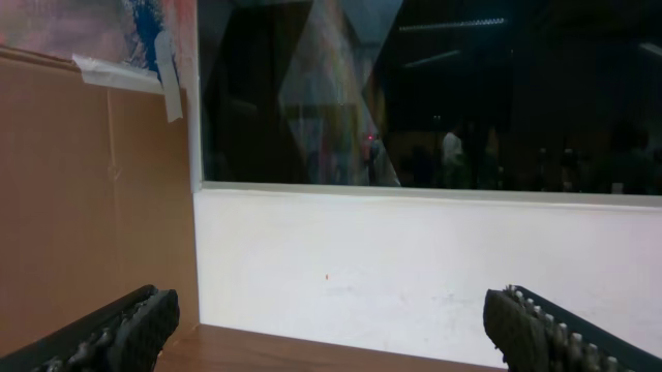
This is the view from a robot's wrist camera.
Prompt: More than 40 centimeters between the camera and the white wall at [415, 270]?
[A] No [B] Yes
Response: B

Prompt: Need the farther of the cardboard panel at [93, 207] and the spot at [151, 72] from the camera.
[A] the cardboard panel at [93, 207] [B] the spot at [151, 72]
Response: B

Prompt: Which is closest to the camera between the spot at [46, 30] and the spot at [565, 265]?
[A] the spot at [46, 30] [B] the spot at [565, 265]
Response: A

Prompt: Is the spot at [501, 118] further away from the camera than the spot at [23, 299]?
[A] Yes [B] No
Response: A

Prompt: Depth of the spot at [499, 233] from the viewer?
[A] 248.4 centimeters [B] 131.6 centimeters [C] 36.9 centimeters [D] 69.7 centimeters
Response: D

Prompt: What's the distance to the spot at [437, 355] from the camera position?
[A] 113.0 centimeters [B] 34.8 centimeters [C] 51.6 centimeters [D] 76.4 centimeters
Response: D

